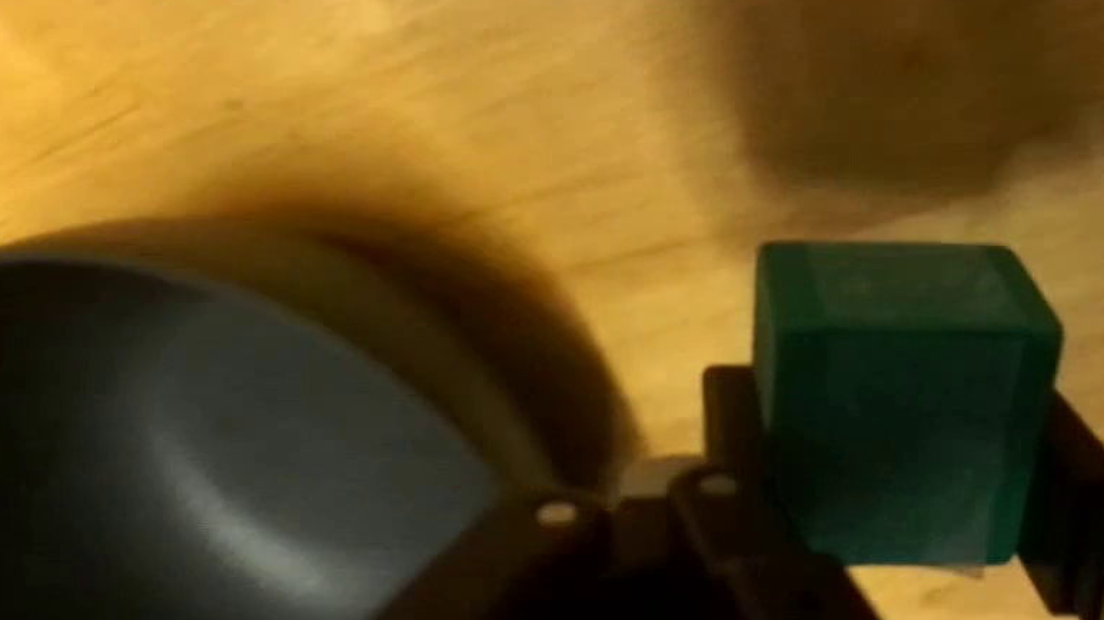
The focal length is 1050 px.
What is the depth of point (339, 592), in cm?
31.1
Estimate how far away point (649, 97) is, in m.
0.231
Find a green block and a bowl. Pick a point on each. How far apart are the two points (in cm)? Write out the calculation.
Green block: at (897, 442), depth ≈ 14.1 cm
Bowl: at (119, 470), depth ≈ 29.5 cm
Difference in the image plane ≈ 19.0 cm
Depth difference = 29.5 - 14.1 = 15.4 cm
Straight-line distance = sqrt(difference in the image plane^2 + depth difference^2) = sqrt(19.0^2 + 15.4^2) = 24.5 cm
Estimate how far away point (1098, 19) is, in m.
0.208
